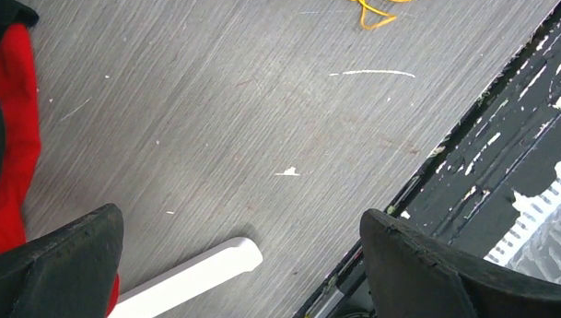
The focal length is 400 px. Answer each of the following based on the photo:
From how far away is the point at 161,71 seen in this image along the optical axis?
0.352 meters

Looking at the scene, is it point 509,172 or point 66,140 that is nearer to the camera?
point 66,140

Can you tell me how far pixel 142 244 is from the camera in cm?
38.4

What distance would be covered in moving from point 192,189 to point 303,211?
11.1 cm

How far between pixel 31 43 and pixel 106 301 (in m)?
0.300

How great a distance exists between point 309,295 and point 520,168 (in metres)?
0.244

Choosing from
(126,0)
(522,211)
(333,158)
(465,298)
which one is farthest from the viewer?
(522,211)

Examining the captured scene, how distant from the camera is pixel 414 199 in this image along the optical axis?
40.6 centimetres

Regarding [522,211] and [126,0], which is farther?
[522,211]

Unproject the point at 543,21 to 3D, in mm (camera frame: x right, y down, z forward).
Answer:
(238, -125, 384)

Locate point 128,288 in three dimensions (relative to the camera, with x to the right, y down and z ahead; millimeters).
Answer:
(-155, 132, 392)

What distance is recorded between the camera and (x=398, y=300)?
114 mm

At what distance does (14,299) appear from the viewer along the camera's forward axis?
0.244 feet

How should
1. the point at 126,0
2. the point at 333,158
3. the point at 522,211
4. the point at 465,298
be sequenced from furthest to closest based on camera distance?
the point at 522,211 → the point at 333,158 → the point at 126,0 → the point at 465,298

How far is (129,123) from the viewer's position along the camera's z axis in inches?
14.09

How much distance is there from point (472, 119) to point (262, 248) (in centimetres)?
23.9

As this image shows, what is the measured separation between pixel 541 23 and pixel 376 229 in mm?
357

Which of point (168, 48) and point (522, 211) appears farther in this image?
point (522, 211)

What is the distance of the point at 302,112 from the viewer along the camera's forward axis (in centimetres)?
37.5

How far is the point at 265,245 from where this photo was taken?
0.399 metres

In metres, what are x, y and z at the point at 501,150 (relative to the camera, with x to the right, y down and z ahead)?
(0.215, -0.008, 0.407)

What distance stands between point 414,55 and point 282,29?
0.125m

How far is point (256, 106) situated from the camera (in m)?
0.369
